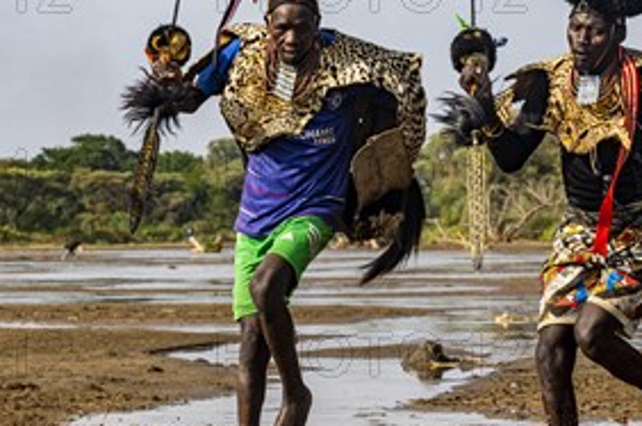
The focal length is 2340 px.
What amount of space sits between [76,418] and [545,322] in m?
4.43

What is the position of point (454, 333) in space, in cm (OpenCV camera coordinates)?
(119, 108, 2083)

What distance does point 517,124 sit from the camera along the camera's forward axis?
9.02 m

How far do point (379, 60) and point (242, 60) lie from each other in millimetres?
547

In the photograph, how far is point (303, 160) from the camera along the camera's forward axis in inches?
366

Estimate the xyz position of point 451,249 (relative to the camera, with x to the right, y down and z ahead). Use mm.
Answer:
(3519, 979, 62834)

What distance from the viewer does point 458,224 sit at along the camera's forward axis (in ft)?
252

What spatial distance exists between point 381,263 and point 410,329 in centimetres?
1206

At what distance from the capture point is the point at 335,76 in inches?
366

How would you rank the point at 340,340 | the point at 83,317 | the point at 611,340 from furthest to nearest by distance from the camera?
the point at 83,317, the point at 340,340, the point at 611,340

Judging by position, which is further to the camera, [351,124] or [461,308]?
[461,308]

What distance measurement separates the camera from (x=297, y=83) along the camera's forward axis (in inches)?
364

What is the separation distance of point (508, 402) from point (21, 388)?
3.11 m

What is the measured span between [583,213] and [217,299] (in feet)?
67.1

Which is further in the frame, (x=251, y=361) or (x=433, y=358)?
(x=433, y=358)

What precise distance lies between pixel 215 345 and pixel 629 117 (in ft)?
36.1

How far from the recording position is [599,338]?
8813 mm

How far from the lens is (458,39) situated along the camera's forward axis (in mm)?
9061

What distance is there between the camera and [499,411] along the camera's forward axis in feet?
42.5

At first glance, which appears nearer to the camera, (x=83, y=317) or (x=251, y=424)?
(x=251, y=424)

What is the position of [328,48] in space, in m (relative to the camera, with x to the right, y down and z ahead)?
(0.03, -0.65, 9.36)

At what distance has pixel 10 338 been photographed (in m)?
20.5

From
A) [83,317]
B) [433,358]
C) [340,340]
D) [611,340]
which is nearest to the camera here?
[611,340]
